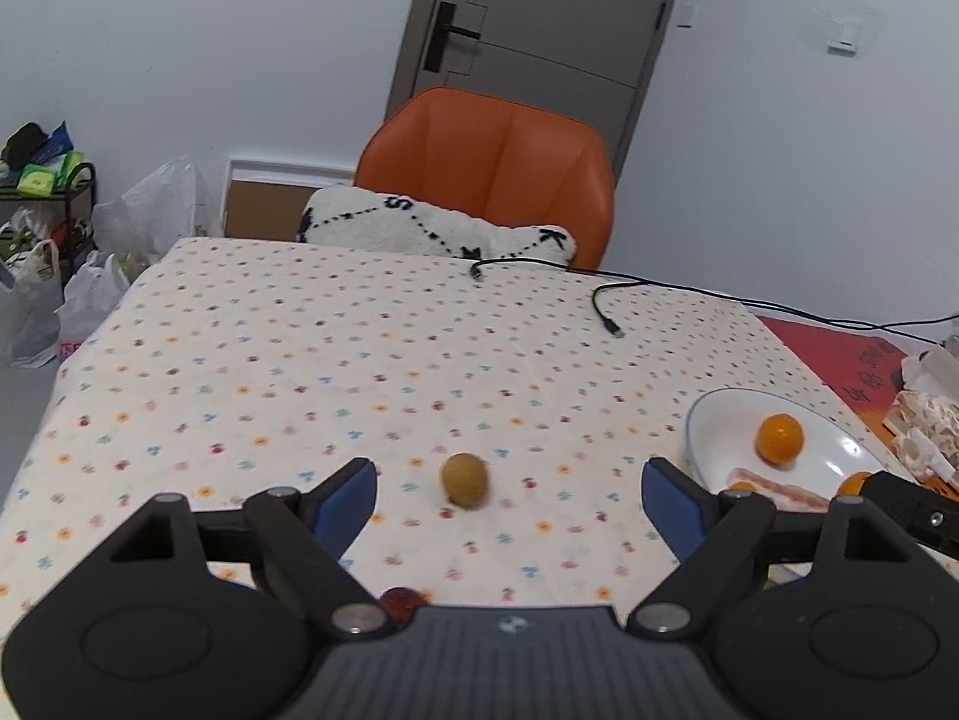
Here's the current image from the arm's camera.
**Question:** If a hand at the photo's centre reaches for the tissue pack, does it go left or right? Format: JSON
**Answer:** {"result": "right"}

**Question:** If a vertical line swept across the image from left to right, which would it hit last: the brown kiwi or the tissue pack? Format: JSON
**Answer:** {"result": "the tissue pack"}

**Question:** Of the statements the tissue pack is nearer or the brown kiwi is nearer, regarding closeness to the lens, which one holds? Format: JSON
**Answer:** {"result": "the brown kiwi is nearer"}

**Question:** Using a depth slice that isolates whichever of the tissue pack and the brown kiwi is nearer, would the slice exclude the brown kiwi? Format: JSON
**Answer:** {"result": "no"}

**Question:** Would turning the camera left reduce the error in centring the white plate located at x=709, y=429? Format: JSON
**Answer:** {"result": "no"}

